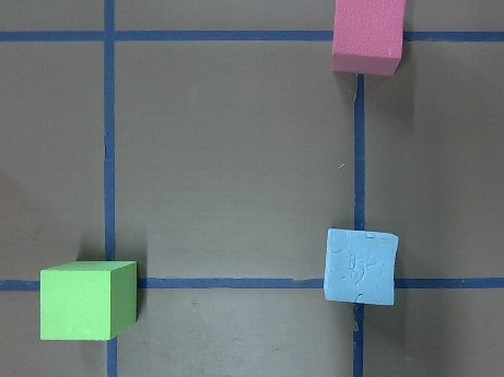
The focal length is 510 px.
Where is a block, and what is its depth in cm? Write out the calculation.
Pixel: (368, 19)
Opposite edges: (333, 26), (402, 32)
Span in the image = √((402 − 333)² + (32 − 26)²) = 69 px
True span ≈ 5.8 cm
Depth = focal length × true span / span in the image = 510 × 5.8 / 69 = 42.9 cm
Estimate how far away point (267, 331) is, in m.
0.495
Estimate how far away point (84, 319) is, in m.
0.432
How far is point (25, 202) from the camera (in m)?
0.490
